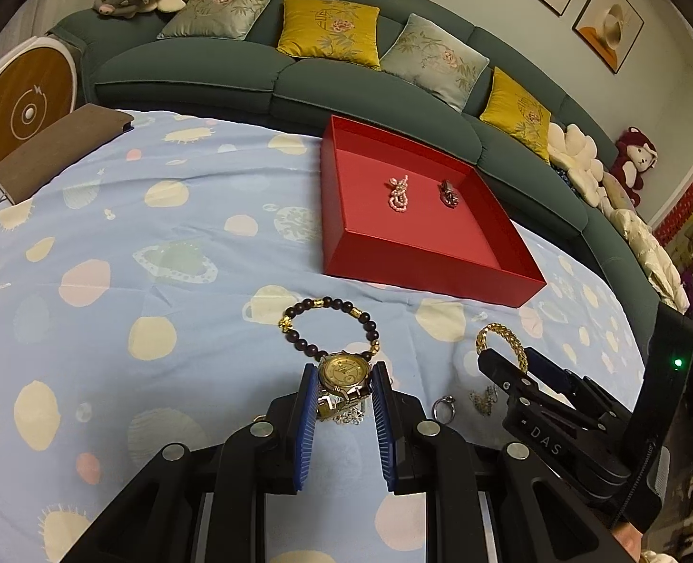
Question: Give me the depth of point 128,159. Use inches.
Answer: 9.7

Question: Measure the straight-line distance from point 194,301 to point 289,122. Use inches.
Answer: 32.7

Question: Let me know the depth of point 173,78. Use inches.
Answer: 25.0

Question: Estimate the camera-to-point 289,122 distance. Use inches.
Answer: 32.6

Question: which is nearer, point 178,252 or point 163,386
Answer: point 163,386

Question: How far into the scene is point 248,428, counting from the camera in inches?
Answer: 3.0

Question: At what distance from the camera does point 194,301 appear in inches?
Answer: 7.3

